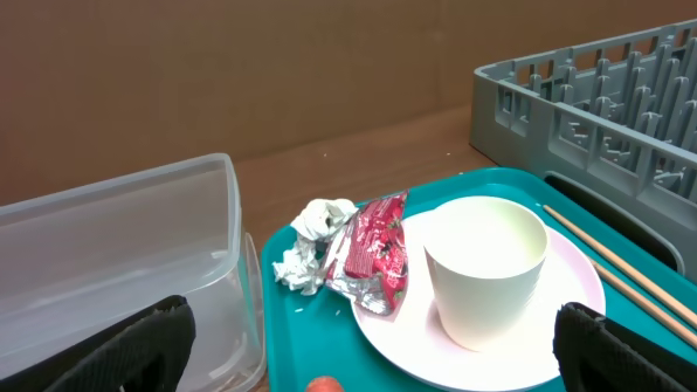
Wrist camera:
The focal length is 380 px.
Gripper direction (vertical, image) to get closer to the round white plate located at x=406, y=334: down.
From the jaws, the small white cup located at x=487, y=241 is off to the right as seen in the photo.
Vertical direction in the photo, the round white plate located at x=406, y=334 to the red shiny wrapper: up.
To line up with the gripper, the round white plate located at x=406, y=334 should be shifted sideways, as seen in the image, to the left.
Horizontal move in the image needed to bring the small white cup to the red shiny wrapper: left.
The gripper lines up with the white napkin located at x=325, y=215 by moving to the left.
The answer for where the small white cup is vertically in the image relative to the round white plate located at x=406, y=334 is up.
